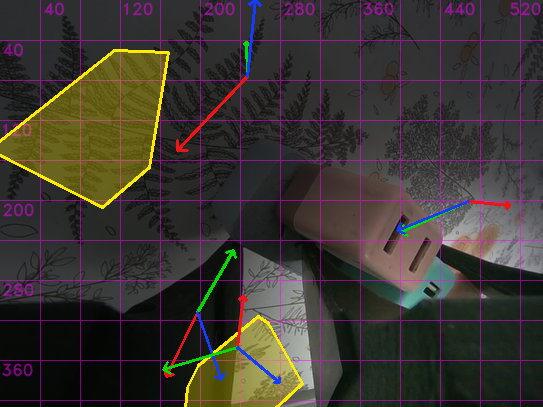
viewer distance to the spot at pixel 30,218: 0.117 meters
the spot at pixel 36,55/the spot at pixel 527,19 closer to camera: the spot at pixel 36,55
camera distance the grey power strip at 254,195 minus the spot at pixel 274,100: -0.022 meters
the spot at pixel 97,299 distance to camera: 0.142 meters
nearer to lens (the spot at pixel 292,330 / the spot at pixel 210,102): the spot at pixel 210,102
